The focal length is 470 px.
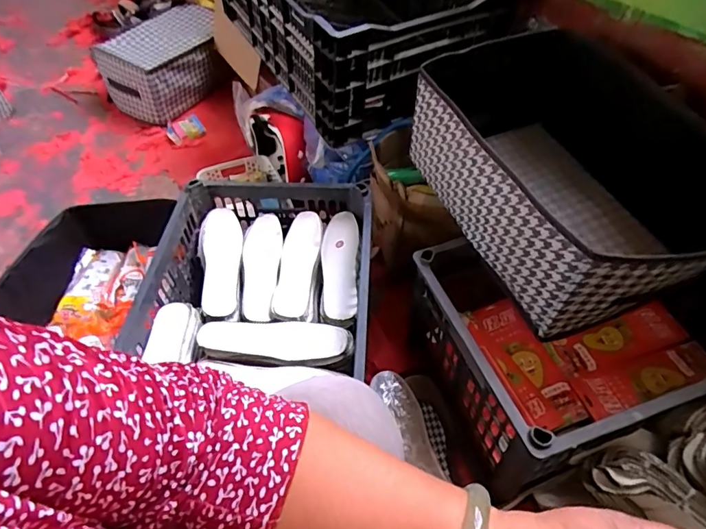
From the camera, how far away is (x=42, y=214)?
4.401ft

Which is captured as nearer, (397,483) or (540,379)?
(397,483)

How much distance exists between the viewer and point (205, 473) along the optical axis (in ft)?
0.939

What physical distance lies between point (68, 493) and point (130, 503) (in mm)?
41

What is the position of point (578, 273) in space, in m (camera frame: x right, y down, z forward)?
(0.254, 0.010, 0.543)

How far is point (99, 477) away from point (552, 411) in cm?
72.2

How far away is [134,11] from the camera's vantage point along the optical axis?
2.018m

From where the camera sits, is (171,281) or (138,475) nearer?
(138,475)

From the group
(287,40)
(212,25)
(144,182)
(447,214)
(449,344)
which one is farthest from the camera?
(212,25)

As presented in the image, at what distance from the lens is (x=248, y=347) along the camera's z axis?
2.459 feet

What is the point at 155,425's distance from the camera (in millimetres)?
268

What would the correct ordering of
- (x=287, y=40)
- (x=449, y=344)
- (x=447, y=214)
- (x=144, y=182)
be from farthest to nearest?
(x=144, y=182)
(x=287, y=40)
(x=447, y=214)
(x=449, y=344)

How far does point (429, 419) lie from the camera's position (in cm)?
81.2

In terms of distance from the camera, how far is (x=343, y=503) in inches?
11.13

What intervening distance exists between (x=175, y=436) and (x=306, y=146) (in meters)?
0.889

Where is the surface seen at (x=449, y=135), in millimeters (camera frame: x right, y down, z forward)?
(139, -188, 692)

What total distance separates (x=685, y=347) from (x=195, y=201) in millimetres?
926

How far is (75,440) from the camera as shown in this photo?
22.3cm

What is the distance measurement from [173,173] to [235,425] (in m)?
1.195

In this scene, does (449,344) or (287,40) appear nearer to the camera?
(449,344)

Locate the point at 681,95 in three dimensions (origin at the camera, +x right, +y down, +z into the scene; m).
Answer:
(0.518, -0.268, 0.763)

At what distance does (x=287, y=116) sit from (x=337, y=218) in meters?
0.435

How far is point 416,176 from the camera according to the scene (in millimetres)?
977
